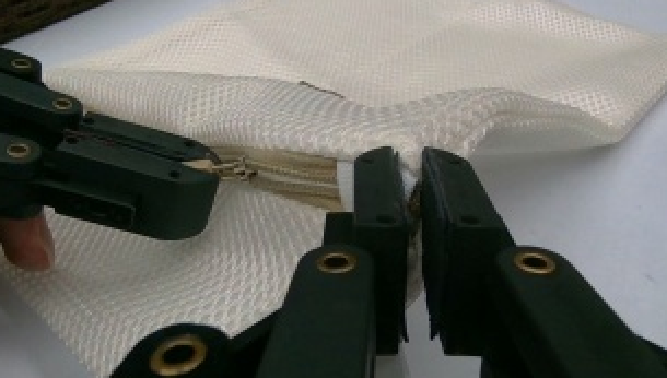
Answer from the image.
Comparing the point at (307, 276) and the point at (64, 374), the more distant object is the point at (64, 374).
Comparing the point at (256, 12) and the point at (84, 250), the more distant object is the point at (256, 12).
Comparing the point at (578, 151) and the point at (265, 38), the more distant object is the point at (265, 38).
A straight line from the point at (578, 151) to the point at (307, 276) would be 20.6 cm long.
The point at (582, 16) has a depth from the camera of 30.8 cm.
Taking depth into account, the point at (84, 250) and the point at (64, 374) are 5.2 cm apart.
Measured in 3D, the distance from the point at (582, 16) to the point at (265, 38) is 21.8 cm.
